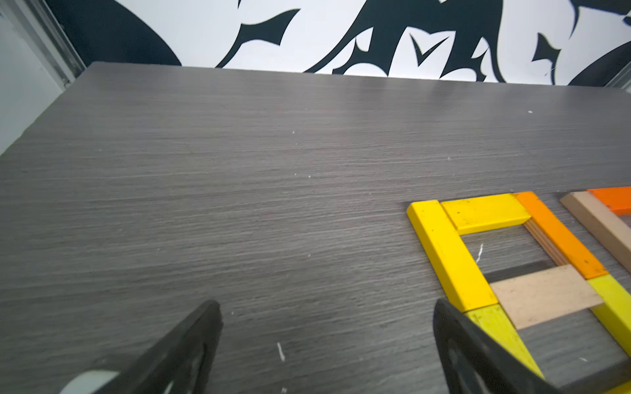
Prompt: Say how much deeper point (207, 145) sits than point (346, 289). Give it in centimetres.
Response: 8.3 cm.

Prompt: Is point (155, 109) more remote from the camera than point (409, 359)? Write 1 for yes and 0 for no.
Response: 1

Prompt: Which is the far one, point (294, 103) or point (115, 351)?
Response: Point (294, 103).

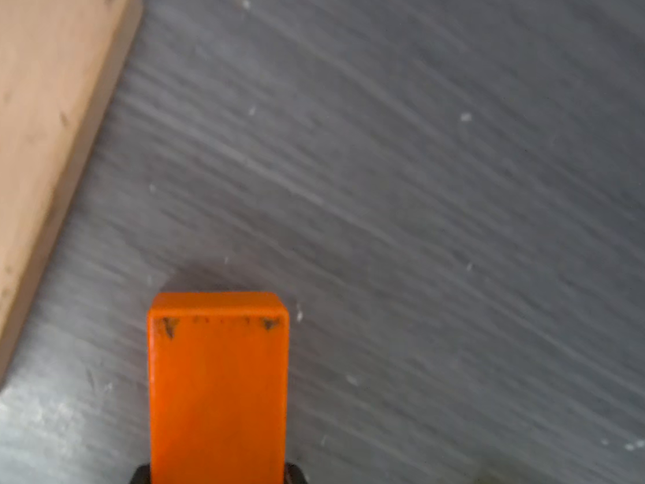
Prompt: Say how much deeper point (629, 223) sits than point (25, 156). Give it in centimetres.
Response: 5.9 cm.

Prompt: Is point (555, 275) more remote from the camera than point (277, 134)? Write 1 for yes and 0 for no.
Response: 1

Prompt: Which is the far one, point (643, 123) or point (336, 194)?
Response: Point (643, 123).

